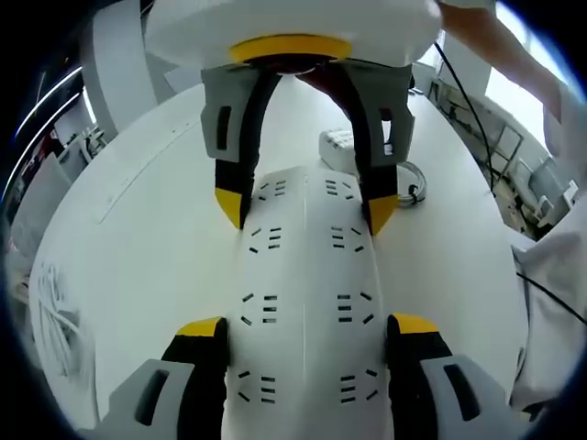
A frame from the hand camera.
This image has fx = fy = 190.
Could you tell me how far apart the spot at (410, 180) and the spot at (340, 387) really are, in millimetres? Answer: 216mm.
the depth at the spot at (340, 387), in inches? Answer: 2.6in.
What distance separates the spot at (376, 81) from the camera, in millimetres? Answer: 64mm.
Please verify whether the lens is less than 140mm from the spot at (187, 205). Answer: No.
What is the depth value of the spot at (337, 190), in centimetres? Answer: 14.5cm.
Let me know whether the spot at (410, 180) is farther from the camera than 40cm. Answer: No.
